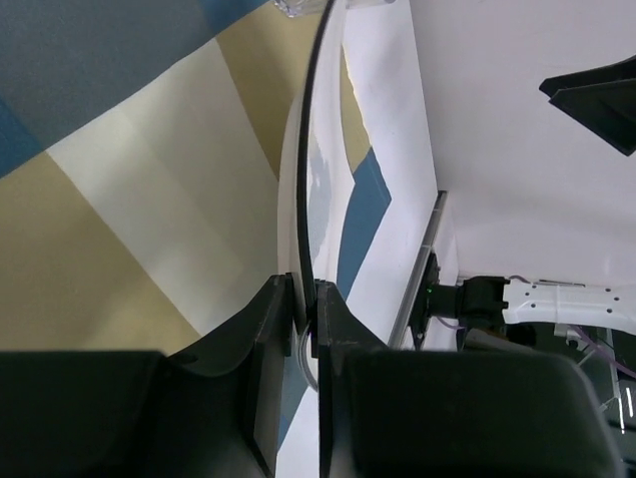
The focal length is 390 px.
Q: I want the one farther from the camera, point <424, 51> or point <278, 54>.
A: Point <424, 51>, by depth.
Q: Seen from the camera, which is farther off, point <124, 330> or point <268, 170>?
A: Point <268, 170>, by depth.
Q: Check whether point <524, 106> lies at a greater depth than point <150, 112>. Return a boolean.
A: true
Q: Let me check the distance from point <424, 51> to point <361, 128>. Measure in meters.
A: Close to 0.377 m.
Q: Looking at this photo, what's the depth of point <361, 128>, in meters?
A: Roughly 0.466 m.
